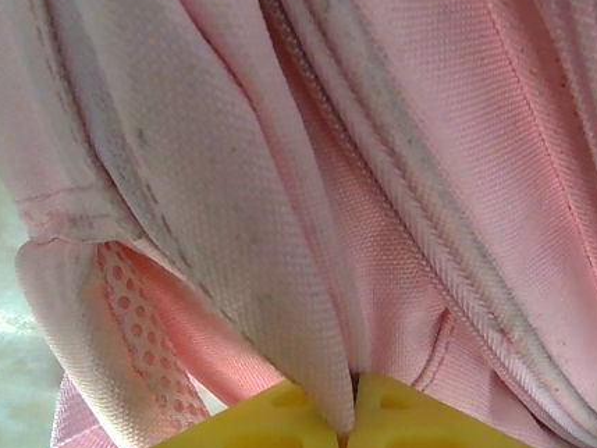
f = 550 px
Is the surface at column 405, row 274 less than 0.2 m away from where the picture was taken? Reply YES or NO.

YES

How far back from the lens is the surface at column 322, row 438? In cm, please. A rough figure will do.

7 cm

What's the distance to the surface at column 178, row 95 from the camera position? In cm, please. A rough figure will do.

7 cm

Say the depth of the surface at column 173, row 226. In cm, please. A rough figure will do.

7 cm

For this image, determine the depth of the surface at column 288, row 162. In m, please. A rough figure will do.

0.07 m

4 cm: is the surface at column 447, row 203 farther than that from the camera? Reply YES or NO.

YES

